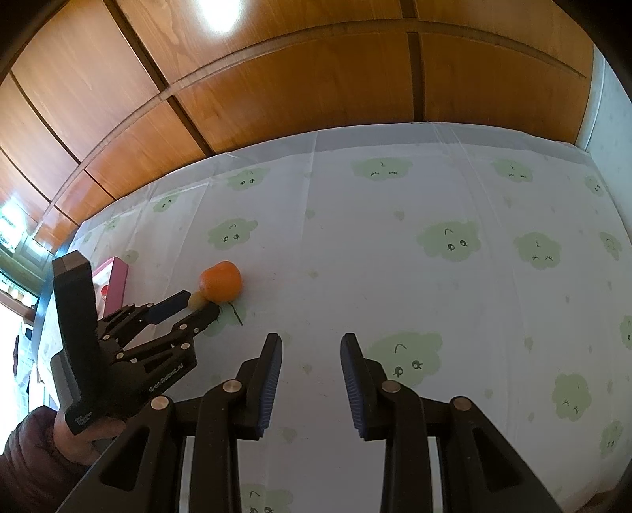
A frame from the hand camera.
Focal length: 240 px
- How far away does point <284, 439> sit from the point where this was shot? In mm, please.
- Approx. 157 mm
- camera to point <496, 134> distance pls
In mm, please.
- Approx. 237 mm
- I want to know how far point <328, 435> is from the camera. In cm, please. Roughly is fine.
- Approx. 15 cm
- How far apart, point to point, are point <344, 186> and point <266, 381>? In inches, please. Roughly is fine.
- Approx. 9 in
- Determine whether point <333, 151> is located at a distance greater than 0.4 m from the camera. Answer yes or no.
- No
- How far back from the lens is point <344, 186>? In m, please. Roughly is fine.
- Approx. 0.25 m
